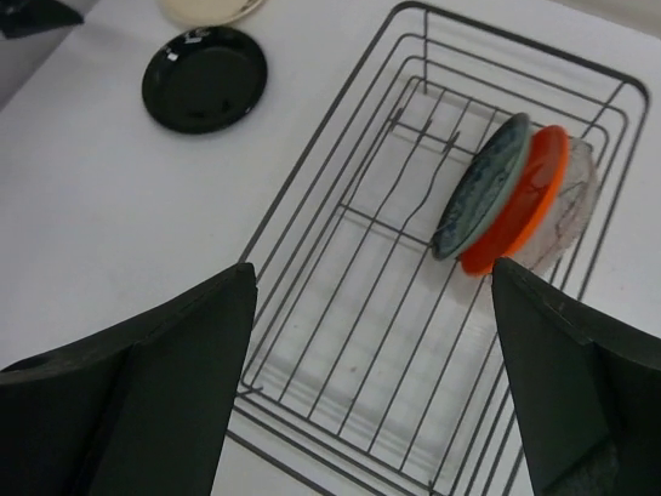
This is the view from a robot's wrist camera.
1. If the arm reached for the image centre instead of the orange plate @ column 526, row 207, which way would it need to shift to reach the orange plate @ column 526, row 207, left or right?
right
2. From the middle of the image, which direction, left or right, should a sideways sweep go so that it meets the teal plate @ column 456, row 232 on its way to the border?
right
